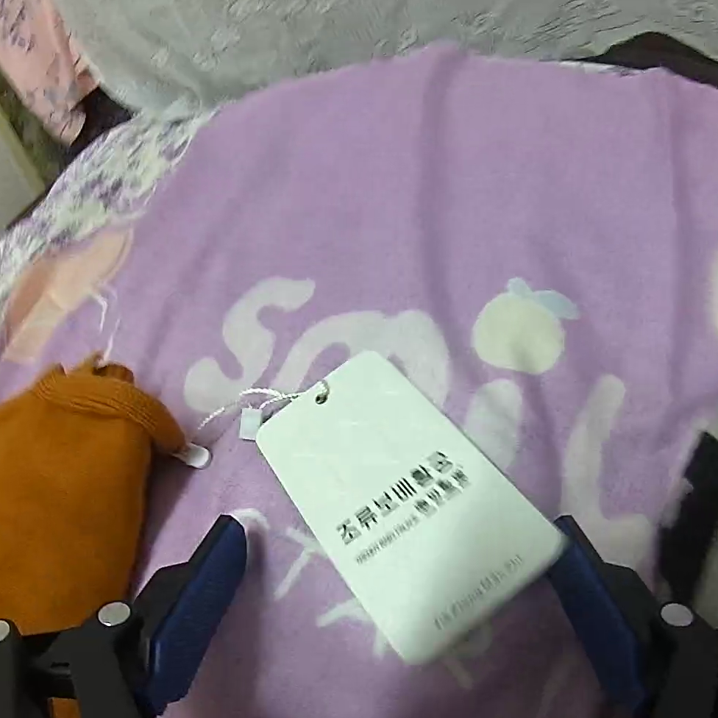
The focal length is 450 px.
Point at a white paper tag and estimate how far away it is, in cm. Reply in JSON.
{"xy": [424, 529], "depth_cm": 10.9}
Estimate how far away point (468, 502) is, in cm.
11.1
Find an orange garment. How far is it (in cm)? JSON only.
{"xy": [20, 519], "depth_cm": 10.3}
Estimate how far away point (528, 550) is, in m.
0.101
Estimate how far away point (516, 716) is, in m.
0.082
